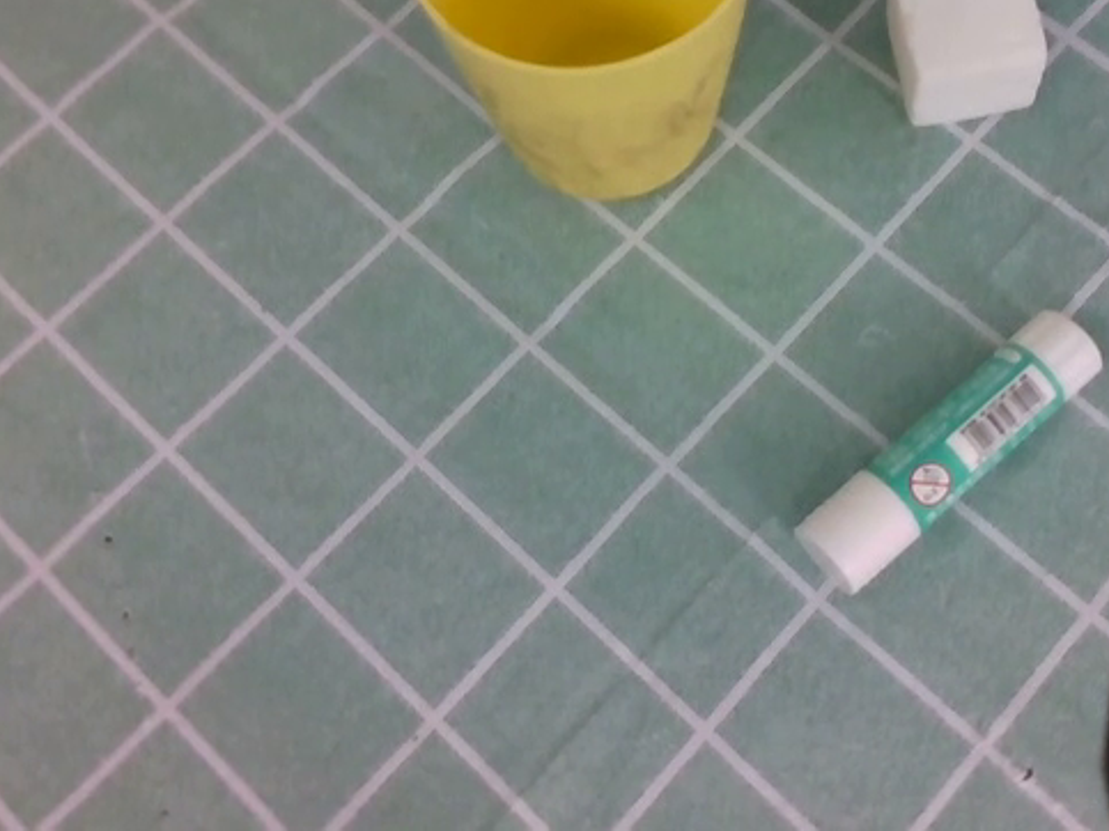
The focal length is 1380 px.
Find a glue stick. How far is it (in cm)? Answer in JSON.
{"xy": [878, 515], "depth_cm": 31.6}
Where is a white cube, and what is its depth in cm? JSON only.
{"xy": [970, 40], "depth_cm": 35.2}
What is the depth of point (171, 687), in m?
0.328
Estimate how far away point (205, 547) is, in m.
0.340
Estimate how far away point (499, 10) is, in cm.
35.4
